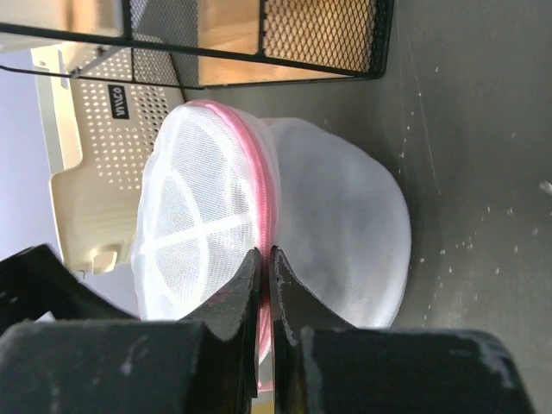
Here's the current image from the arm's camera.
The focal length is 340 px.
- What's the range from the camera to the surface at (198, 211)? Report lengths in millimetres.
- 163 millimetres
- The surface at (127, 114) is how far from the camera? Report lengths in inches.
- 18.1 inches
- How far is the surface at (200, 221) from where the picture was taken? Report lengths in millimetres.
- 162 millimetres
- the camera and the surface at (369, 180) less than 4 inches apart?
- No
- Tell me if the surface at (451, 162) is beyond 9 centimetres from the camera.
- Yes
